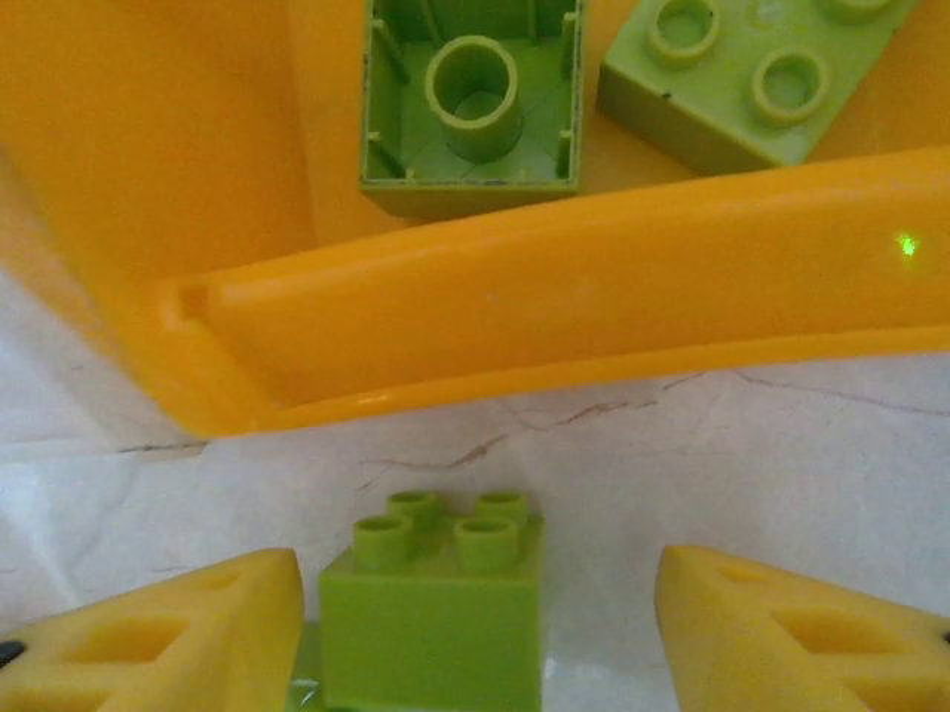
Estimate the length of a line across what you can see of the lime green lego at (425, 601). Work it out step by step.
Real size ~ 3.1 cm
Edges: (319, 601), (539, 601)
Size in pixels = 539 - 319 = 220 px
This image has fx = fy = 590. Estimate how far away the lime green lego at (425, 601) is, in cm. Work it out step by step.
Distance = focal length * real size / size in pixels = 590 * 3.1 / 220 = 8.3 cm
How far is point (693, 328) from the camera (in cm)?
6.8
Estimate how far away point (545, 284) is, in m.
0.065
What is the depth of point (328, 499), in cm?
11.6
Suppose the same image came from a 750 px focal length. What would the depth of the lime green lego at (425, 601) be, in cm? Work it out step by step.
Distance = focal length * real size / size in pixels = 750 * 3.1 / 220 = 10.6 cm
